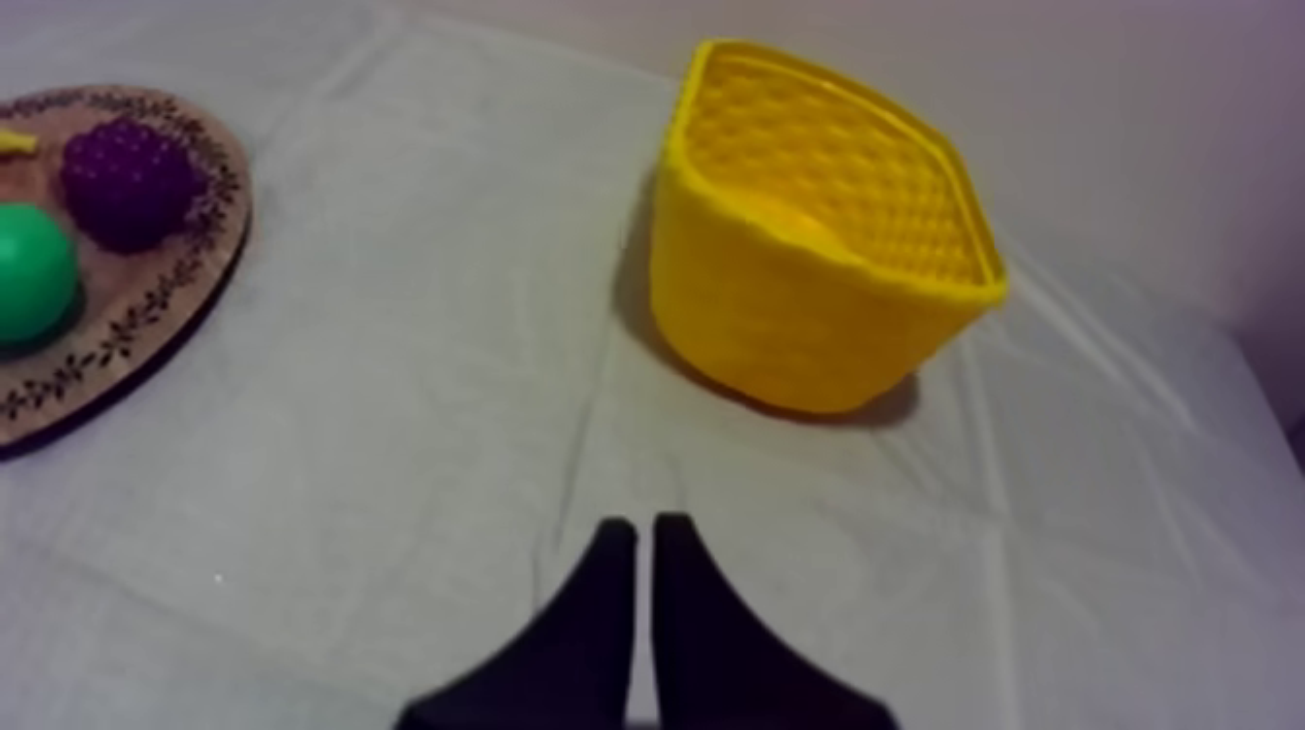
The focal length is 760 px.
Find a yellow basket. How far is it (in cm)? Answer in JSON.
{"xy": [826, 265], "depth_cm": 30.0}
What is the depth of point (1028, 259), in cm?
60.5
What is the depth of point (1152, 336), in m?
0.61
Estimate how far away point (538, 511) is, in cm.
29.8
